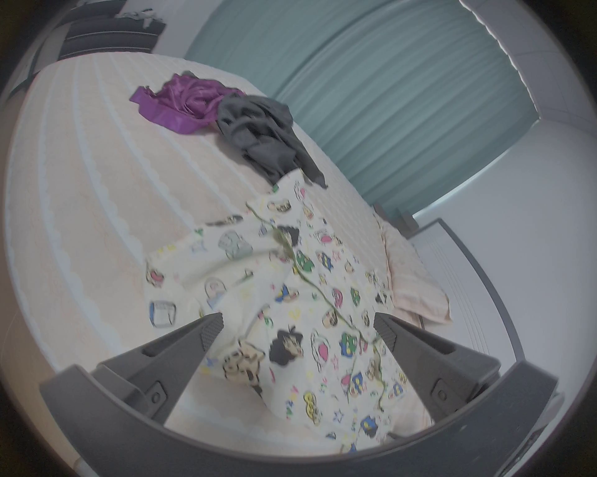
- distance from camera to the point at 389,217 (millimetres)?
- Approximately 1604 millimetres.
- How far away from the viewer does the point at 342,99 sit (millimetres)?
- Approximately 1092 millimetres.
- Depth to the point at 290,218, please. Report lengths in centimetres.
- Approximately 29.3 centimetres.
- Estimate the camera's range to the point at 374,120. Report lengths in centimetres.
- Approximately 111.0 centimetres.
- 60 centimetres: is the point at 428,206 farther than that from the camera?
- Yep.
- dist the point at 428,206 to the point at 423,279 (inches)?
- Approximately 45.9 inches.
